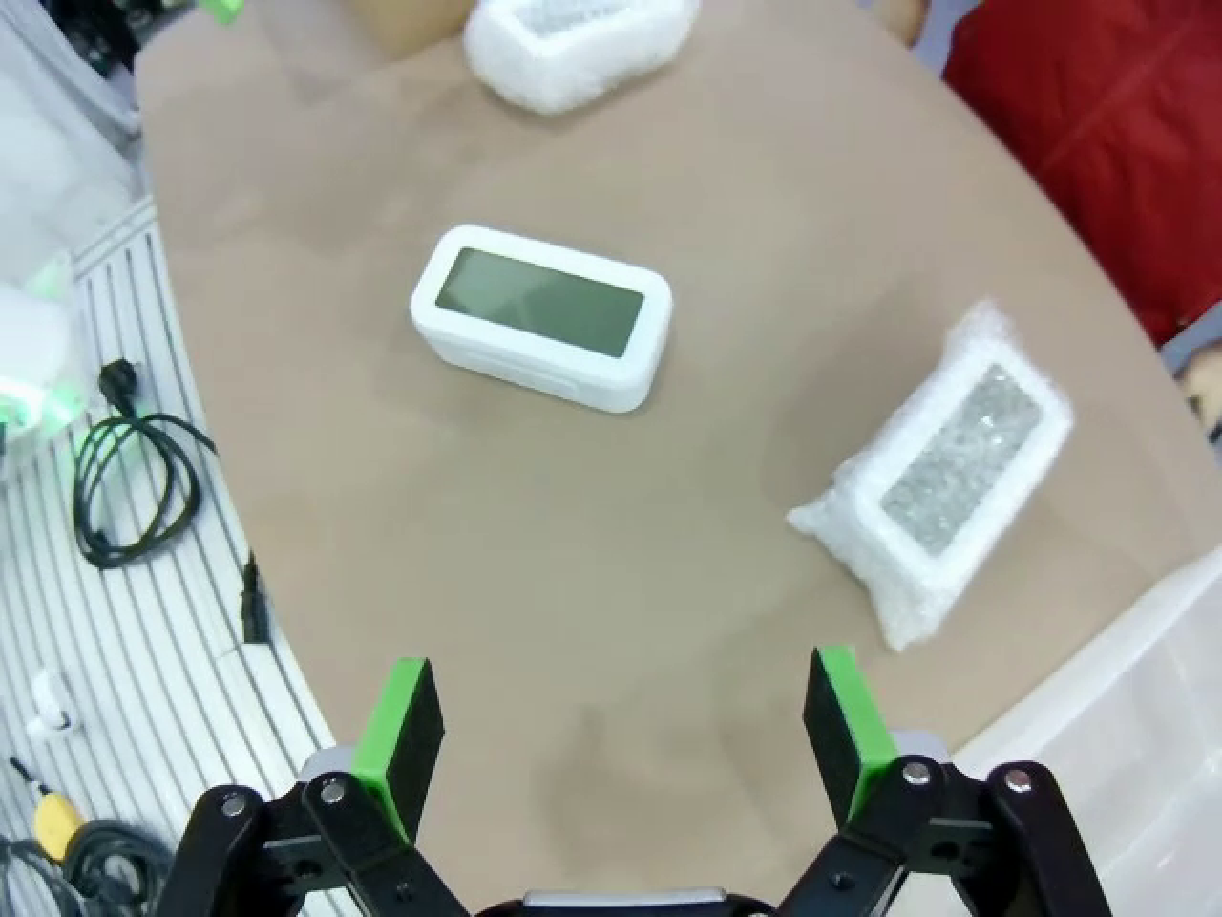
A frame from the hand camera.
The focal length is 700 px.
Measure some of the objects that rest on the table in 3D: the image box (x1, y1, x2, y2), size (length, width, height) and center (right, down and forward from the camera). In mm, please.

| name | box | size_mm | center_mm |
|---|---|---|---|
| bubble-wrapped white device | [789, 302, 1073, 651] | [174, 88, 56] | [177, 7, 345] |
| white digital clock | [411, 225, 672, 413] | [139, 76, 46] | [-37, -75, 382] |

